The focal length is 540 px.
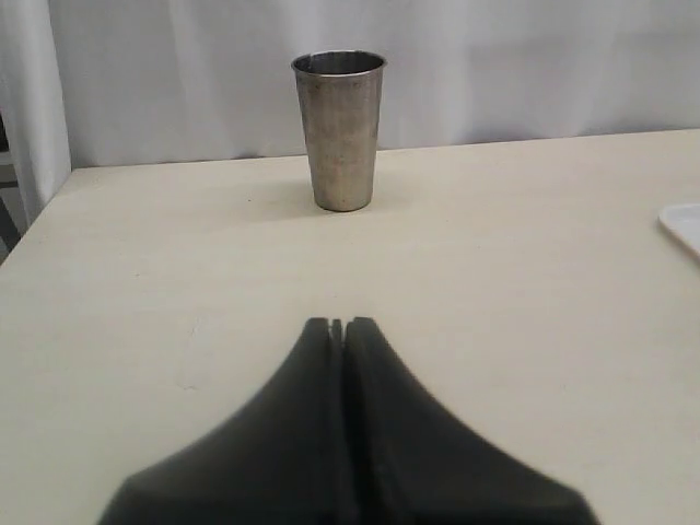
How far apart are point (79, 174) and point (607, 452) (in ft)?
2.023

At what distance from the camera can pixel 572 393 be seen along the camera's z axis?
1.122 ft

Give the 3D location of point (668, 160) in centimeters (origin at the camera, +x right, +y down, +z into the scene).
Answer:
(37.1, -9.0, 62.9)

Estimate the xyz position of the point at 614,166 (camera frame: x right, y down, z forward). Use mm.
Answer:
(304, -81, 620)

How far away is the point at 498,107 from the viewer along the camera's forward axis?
2.231ft

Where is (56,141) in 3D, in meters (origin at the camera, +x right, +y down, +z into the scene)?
(-0.326, -0.108, 0.608)

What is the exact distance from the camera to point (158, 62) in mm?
605

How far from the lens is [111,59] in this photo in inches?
23.54

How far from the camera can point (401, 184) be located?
60.3cm

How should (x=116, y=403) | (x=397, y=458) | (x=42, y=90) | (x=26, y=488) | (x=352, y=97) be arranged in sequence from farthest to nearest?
(x=42, y=90) > (x=352, y=97) > (x=116, y=403) > (x=26, y=488) > (x=397, y=458)

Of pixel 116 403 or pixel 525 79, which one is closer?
pixel 116 403

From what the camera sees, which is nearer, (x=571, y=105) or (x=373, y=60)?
(x=373, y=60)

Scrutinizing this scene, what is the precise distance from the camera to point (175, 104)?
0.632 metres

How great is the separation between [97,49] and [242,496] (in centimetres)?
64.2

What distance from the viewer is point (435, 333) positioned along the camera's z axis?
1.288 feet

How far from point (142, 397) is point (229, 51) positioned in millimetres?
404

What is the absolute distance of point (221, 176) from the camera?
63.6cm

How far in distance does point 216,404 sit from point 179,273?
158 millimetres

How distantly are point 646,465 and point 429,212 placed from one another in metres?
0.301

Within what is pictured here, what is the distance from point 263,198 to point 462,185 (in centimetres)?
21.9

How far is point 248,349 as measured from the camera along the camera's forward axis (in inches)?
15.13

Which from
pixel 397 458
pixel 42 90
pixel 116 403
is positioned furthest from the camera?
pixel 42 90

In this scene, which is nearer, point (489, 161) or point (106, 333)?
point (106, 333)
